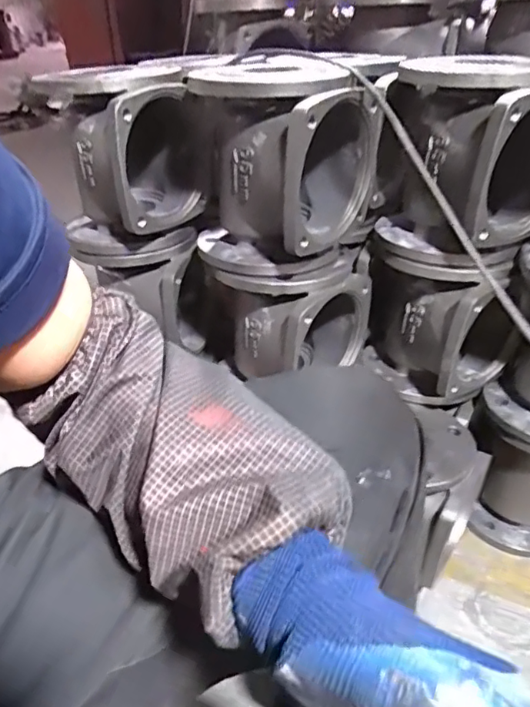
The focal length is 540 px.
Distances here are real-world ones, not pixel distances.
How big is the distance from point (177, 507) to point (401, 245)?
54.7 cm

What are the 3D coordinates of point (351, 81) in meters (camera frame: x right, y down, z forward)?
(0.085, -0.269, 0.595)

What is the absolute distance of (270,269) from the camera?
66.1cm

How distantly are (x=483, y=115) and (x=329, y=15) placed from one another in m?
0.512

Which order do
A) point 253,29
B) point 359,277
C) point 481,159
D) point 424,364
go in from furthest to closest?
1. point 253,29
2. point 424,364
3. point 359,277
4. point 481,159

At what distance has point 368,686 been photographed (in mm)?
182

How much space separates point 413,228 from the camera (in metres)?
0.757

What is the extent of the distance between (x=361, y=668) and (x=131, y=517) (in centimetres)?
14.3

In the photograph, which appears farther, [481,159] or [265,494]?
[481,159]

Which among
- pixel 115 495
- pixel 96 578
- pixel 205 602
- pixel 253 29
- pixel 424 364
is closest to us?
pixel 205 602

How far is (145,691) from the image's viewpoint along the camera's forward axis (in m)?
0.323

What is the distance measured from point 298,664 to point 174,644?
143mm

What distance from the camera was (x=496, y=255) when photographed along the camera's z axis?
27.41 inches

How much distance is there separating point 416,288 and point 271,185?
0.798 ft

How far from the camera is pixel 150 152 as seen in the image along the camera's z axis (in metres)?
0.717

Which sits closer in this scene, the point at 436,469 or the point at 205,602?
the point at 205,602

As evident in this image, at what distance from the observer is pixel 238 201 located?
664 mm

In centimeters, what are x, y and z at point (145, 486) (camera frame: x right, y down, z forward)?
(-5.8, 6.4, 25.1)

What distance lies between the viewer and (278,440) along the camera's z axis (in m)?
0.268

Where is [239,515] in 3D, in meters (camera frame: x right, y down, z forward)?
(-0.011, 0.073, 0.237)

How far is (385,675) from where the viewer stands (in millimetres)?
179

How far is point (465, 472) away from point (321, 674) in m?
0.523
